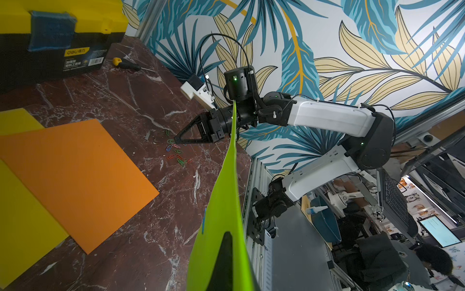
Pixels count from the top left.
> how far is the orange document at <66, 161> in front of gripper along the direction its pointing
Along where the gripper points, the separation between its tips and the orange document at <66, 161> is 18.1 centimeters.
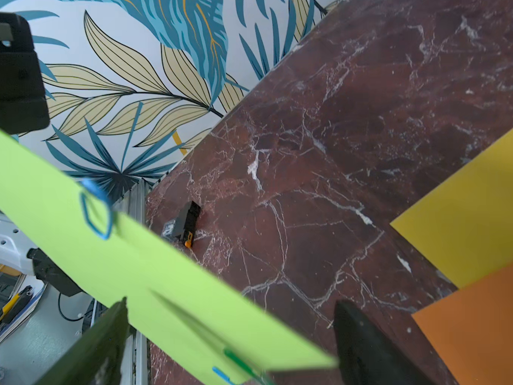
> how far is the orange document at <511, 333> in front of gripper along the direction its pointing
Along where the gripper points, the separation between its tips and the orange document at <511, 333> is 3.8 centimeters.
